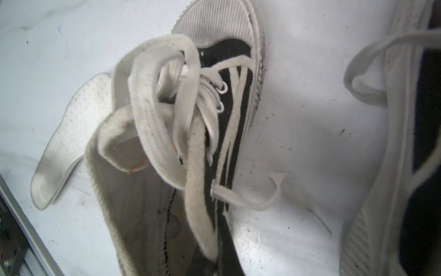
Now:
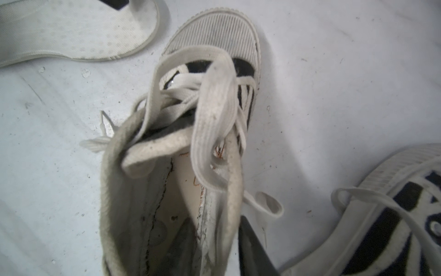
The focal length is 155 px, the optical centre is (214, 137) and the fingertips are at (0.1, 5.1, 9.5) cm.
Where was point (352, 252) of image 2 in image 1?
[412, 137]
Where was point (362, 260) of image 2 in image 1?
[426, 136]
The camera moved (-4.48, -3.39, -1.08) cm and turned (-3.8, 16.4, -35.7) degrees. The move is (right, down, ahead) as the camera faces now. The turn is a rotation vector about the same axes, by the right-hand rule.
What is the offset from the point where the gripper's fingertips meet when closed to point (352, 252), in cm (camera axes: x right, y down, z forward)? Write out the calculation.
Match in image 1: (412, 137)
Lens distortion: small
Corrected for the turn = (412, 137) rotated by (3.8, -16.4, 35.7) degrees = (301, 205)
Shift in x = 301 - 352 = -51 px
Pixels from centre = 301 - 214 = 87 px
Depth = (focal length × move right - pixels from centre × move ahead) / shift = (155 × (-4.48) - 87 × (-1.08)) / (-51) = (-694.4 - (-93.96)) / (-51) = -600.44 / (-51) = 11.8 cm
Right of the camera ≈ 10.6 cm
Down from the camera ≈ 8.2 cm
From the fingertips = (right, down, depth) - fingertips = (10.6, 8.2, 11.8) - (0.1, 5.1, 9.5) = (10.5, 3.1, 2.3) cm
Would the fingertips close on that exact spot? no
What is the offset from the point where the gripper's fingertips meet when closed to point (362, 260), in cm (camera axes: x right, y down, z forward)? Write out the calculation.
Match in image 1: (426, 136)
Lens distortion: small
Corrected for the turn = (426, 136) rotated by (3.8, -16.4, 35.7) degrees = (308, 209)
Shift in x = 308 - 362 = -54 px
Pixels from centre = 308 - 214 = 94 px
Depth = (focal length × move right - pixels from centre × move ahead) / shift = (155 × (-4.48) - 94 × (-1.08)) / (-54) = (-694.4 - (-101.52)) / (-54) = -592.88 / (-54) = 11.0 cm
Right of the camera ≈ 10.6 cm
Down from the camera ≈ 8.1 cm
From the fingertips = (right, down, depth) - fingertips = (10.6, 8.1, 11.0) - (0.1, 5.1, 9.5) = (10.5, 3.0, 1.5) cm
Would the fingertips close on that exact spot? no
